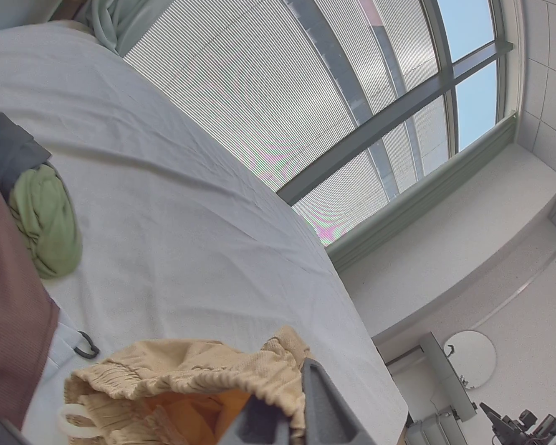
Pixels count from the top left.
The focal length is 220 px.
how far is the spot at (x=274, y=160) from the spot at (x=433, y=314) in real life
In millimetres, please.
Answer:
2327 mm
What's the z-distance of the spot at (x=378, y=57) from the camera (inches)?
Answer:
43.4 in
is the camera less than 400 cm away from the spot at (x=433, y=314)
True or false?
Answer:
true
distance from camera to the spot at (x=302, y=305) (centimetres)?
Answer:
64.2 cm
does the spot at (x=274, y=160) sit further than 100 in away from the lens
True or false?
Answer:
false
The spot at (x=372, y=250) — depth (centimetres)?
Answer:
209.9 cm
